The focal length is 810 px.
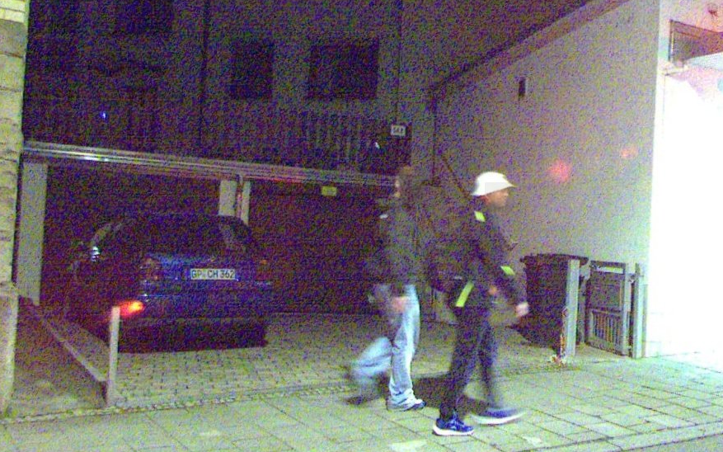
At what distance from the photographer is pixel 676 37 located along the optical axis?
29.2 feet

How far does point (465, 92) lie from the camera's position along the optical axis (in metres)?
14.8

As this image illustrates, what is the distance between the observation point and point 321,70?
20127mm

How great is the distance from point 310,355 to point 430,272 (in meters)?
2.87

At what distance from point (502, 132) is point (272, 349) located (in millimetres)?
6156

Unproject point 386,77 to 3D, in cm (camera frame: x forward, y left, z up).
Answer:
(1820, -57, 321)

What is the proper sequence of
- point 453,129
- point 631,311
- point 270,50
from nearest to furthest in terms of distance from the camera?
point 631,311, point 453,129, point 270,50

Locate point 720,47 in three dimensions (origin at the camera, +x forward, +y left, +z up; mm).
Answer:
(9079, -4066, 1942)

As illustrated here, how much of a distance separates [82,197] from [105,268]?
4569mm

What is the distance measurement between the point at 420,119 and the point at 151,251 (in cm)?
1039

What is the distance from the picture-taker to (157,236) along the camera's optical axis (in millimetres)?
8079

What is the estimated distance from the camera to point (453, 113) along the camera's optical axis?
15359mm

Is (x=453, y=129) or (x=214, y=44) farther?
(x=214, y=44)

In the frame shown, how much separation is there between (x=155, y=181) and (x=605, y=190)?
6730 mm

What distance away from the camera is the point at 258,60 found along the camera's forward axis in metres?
22.9

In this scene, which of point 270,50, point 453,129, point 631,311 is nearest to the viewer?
point 631,311

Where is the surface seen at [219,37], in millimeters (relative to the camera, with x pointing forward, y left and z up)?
(19281, 3352, 4290)

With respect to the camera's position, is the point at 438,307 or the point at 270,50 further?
the point at 270,50

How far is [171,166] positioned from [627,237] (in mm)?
6937

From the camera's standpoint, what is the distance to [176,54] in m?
19.1

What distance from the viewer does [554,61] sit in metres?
11.2

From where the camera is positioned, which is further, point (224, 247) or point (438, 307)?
point (224, 247)

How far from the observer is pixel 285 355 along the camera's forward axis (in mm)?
8041
